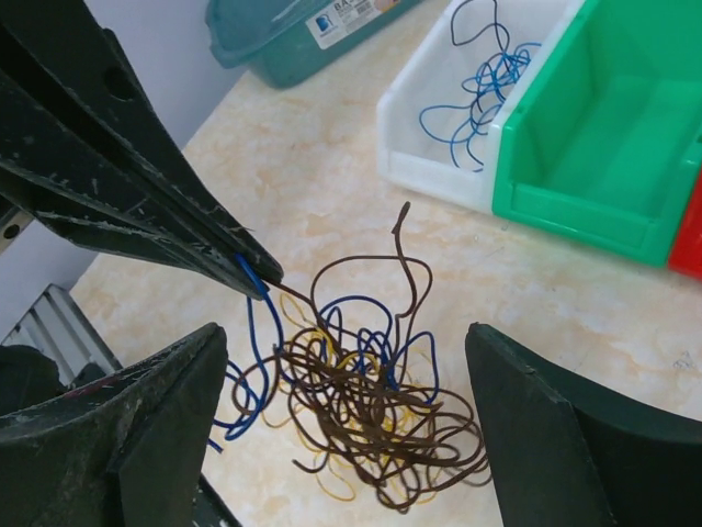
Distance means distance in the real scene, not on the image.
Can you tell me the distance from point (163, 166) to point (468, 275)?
0.916 ft

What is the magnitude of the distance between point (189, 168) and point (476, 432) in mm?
258

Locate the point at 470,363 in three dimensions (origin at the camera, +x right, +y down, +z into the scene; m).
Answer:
(0.037, 0.031, 0.146)

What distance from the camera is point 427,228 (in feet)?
1.364

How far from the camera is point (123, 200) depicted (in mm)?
136

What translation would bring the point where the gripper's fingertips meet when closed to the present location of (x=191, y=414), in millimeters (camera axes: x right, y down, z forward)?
(-38, 15, -33)

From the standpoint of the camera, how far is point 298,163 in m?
0.549

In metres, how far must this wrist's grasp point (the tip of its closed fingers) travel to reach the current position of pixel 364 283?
0.271

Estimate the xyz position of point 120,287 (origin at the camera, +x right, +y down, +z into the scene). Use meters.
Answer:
(-0.291, 0.030, 0.603)

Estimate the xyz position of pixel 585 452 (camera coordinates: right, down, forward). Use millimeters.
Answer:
(37, 30, 73)

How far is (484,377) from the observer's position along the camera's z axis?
12.9cm

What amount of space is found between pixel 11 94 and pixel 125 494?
0.311ft

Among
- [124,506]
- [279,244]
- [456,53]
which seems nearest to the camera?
[124,506]

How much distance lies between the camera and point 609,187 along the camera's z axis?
0.350m

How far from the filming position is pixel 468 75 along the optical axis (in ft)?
1.462

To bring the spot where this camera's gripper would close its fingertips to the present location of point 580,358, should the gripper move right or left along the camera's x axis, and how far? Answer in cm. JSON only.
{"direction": "right", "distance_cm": 15.1}

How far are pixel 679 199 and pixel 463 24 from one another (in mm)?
257

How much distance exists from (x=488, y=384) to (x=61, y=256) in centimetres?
72.4

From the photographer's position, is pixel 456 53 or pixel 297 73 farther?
pixel 297 73

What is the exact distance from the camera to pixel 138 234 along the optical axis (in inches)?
6.57

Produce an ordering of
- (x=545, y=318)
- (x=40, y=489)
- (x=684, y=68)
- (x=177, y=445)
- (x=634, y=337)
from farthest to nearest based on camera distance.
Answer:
(x=684, y=68)
(x=545, y=318)
(x=634, y=337)
(x=177, y=445)
(x=40, y=489)

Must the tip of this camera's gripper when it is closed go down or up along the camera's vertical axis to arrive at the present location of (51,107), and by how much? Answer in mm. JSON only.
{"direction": "up", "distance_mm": 62}

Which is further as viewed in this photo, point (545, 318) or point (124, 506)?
point (545, 318)

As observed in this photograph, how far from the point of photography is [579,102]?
373 mm

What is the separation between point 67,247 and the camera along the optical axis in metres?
0.688

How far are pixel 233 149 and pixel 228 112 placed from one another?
0.087 meters

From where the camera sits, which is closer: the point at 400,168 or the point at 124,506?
the point at 124,506
